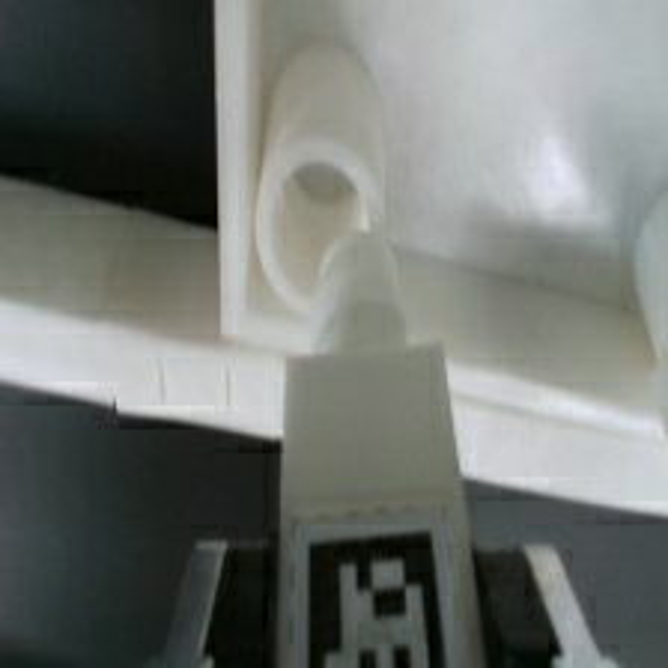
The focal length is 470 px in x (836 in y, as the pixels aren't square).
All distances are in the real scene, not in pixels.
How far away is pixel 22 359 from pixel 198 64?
0.071 metres

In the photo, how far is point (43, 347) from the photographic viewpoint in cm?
13.6

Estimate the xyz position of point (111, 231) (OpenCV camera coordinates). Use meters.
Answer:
(-0.071, -0.017, 0.148)

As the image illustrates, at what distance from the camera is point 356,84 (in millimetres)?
125

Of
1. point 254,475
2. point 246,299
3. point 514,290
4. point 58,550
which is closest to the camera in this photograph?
point 246,299

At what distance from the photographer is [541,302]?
0.155 meters

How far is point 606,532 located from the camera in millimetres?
220

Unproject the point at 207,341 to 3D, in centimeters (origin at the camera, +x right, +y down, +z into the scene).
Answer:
(-3.8, 0.2, 13.7)

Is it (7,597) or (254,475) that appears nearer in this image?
(254,475)

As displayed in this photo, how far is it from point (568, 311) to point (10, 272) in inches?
6.71

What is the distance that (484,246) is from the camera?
15.2 cm

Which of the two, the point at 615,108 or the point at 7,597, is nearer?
the point at 615,108

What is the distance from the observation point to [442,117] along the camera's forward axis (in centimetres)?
13.5

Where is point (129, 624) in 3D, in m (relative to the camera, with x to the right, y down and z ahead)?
(-0.122, 0.097, 0.276)

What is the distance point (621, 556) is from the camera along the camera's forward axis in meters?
0.228

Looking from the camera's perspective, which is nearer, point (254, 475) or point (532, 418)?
point (532, 418)

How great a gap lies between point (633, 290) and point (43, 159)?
192 millimetres

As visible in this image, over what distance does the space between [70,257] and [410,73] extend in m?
0.104

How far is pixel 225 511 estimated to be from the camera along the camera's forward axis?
0.736ft

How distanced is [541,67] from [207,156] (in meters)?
0.097

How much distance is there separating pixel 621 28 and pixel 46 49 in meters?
0.156

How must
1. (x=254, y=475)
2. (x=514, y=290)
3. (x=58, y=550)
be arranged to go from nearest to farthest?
(x=514, y=290), (x=254, y=475), (x=58, y=550)

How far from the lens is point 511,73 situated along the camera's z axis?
0.129 m
